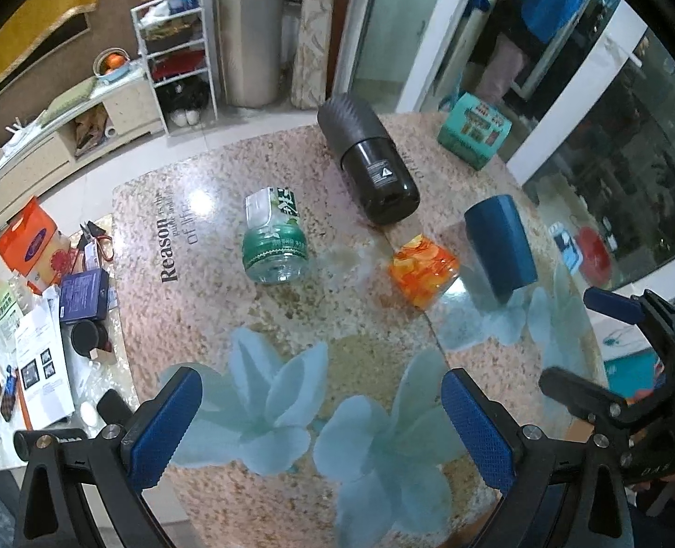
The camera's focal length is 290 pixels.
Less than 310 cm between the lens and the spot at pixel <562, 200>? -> Yes
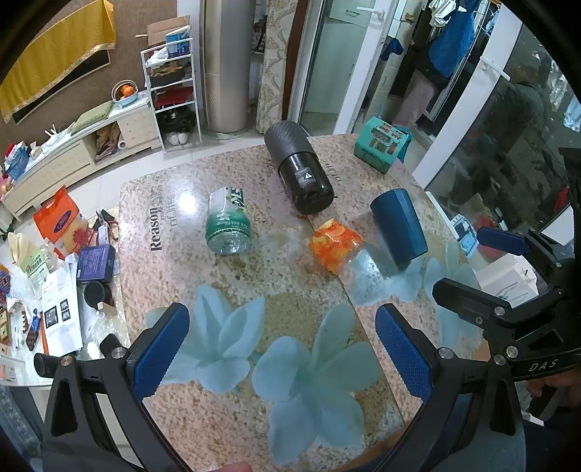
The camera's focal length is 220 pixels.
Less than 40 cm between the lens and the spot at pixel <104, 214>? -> No
